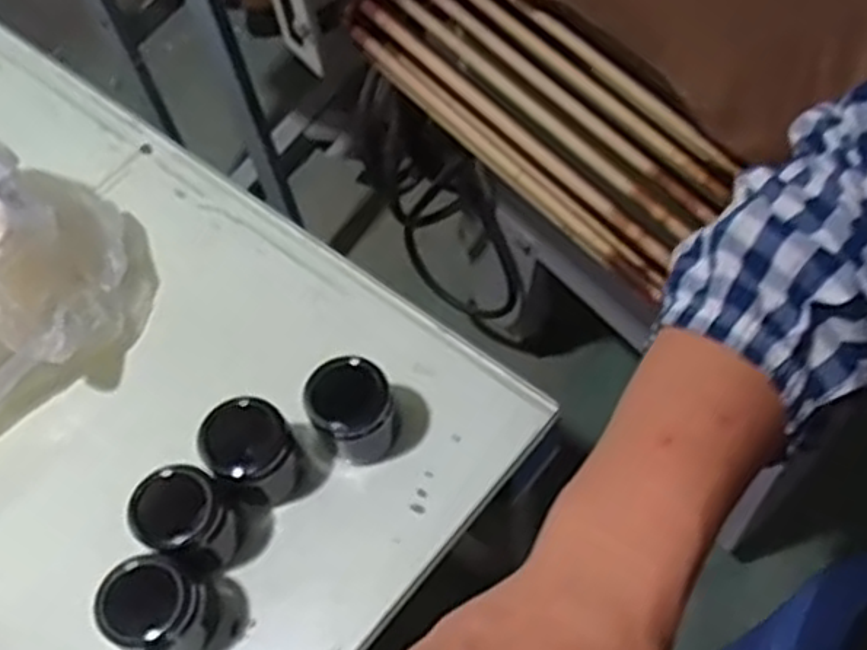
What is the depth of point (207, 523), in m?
0.652
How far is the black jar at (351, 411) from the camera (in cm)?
72.7
